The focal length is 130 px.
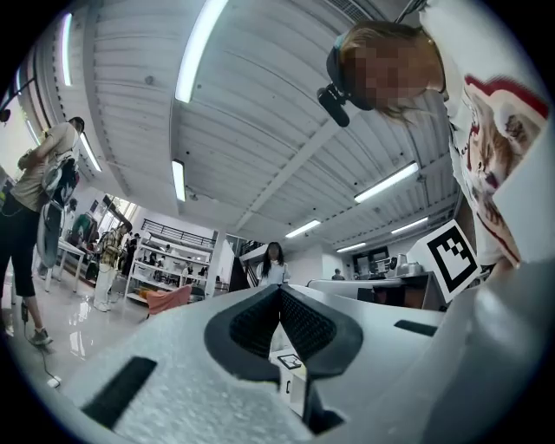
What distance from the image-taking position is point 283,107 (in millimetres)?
1358

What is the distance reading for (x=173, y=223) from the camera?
286.25 inches

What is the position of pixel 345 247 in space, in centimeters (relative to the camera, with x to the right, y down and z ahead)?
(273.6, 107.2, 487.8)

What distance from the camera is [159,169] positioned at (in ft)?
7.129

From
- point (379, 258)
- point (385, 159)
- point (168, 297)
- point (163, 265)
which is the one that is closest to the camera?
point (168, 297)

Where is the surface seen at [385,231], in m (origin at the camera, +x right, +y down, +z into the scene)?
(3.737, 0.349, 3.784)

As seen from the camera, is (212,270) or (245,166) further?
(212,270)

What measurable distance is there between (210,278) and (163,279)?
4229 mm

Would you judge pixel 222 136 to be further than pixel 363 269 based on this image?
No

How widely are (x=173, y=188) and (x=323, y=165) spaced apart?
3.478m

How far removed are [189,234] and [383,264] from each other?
11261 millimetres

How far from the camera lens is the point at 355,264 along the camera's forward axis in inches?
225.66

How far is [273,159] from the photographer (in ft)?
6.926

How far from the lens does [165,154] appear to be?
1.878m

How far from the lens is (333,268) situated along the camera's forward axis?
5005 millimetres

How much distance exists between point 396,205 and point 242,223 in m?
4.512

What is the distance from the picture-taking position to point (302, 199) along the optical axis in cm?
299.9
